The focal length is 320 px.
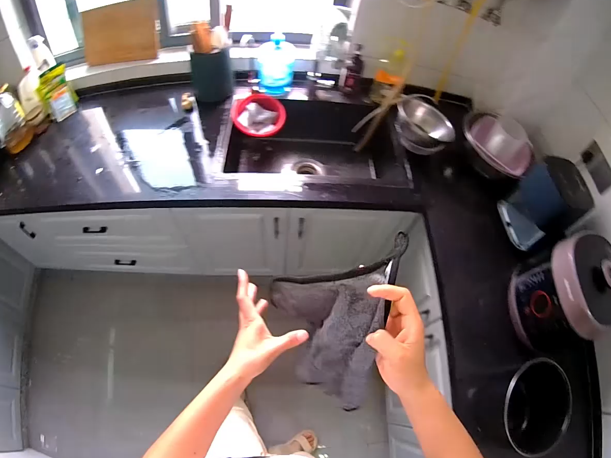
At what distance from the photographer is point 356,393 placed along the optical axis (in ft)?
1.272

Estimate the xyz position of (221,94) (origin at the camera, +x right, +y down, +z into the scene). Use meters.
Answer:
(-0.304, -0.485, 1.040)

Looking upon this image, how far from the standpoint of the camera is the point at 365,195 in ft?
2.961

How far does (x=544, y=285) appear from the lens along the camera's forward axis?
23.81 inches

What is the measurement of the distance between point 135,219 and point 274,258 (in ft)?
1.833

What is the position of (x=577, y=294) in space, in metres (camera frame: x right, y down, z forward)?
(0.594, 0.133, 0.496)

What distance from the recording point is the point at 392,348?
30.8cm

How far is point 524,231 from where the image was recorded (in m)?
0.817

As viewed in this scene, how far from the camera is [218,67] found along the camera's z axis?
0.985m

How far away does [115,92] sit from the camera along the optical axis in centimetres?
107.8

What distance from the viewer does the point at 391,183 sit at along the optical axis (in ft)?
3.122

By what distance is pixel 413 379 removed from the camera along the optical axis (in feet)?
1.000

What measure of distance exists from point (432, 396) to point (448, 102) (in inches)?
52.22

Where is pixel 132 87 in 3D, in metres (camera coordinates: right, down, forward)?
(-0.716, -0.592, 1.073)

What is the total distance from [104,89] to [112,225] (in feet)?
1.893

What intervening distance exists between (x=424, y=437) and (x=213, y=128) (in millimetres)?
1168
